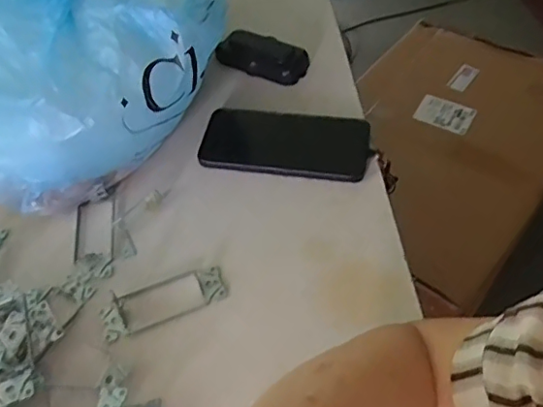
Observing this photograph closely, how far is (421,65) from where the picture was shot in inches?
46.27

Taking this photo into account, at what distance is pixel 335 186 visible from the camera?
1.712 ft

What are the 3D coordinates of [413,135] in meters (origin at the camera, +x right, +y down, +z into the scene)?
(0.265, -0.128, 1.023)

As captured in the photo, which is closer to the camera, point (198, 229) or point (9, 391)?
point (9, 391)

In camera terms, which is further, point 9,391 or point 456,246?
point 456,246

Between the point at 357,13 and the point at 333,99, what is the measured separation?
1.561 meters

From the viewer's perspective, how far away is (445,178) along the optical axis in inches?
38.97

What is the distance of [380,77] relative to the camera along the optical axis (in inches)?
47.34

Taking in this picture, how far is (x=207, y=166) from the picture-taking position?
54.0cm

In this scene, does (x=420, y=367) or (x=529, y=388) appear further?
(x=420, y=367)

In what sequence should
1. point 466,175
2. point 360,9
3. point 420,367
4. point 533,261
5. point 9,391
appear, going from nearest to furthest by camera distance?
point 420,367 < point 9,391 < point 466,175 < point 533,261 < point 360,9

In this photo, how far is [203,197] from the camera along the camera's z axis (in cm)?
51.7

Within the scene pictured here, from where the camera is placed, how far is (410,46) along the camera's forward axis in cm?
120.1

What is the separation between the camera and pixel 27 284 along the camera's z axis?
1.569 feet

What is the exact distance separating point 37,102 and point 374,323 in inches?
12.43

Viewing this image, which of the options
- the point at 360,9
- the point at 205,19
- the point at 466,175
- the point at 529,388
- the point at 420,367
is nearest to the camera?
the point at 529,388

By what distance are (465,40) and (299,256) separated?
86.7cm

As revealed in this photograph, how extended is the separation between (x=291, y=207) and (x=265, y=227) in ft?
0.103

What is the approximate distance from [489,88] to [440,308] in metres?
0.514

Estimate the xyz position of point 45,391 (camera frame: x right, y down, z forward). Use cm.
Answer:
(-17.3, 14.4, 41.9)

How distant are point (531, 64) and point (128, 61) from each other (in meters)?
0.887

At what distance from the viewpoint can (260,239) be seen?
493 millimetres

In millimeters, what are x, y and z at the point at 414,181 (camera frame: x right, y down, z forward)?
(264, -40, 1012)
